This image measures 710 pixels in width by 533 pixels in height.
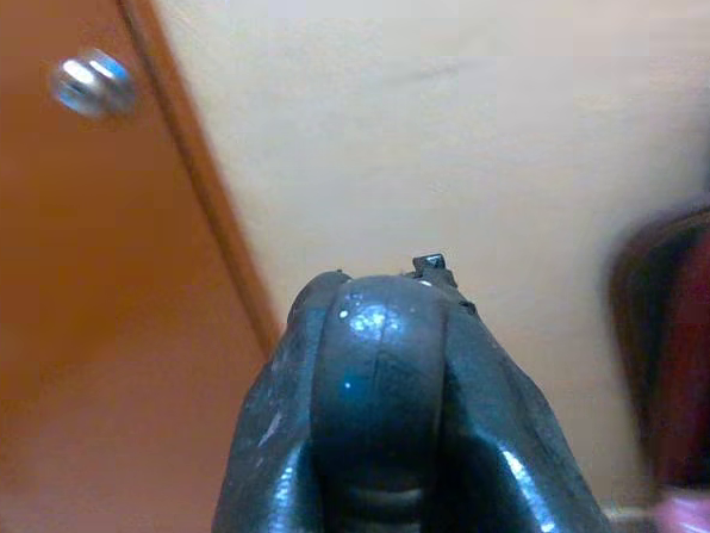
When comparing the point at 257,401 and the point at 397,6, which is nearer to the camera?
the point at 257,401

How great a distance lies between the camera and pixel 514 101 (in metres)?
0.494

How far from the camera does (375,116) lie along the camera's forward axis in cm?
51.5

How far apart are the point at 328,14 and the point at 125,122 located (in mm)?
257

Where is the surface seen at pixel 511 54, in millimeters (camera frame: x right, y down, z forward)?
(153, -207, 471)

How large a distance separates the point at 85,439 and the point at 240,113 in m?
0.661

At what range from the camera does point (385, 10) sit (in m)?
0.461

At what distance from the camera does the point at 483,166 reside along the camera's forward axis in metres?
0.529

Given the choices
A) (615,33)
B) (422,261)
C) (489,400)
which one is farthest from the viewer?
(615,33)

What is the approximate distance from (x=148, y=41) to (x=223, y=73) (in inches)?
3.23

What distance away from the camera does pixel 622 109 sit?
487mm

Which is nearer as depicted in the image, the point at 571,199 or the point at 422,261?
the point at 422,261

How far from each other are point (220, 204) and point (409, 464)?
56.4 centimetres

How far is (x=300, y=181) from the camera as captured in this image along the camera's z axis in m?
0.567

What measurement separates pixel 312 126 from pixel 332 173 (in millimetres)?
57

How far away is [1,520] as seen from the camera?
0.971 metres

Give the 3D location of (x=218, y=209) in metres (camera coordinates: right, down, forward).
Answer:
(-0.168, -0.071, 0.590)

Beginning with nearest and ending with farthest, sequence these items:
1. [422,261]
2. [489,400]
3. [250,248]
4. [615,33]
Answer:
[489,400] → [422,261] → [615,33] → [250,248]

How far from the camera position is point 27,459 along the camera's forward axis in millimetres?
877

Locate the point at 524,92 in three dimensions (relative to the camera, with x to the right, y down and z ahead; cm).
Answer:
(17.1, -17.6, 48.8)

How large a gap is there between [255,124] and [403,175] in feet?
0.575

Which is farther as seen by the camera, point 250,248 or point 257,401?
point 250,248

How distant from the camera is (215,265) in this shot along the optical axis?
638 millimetres
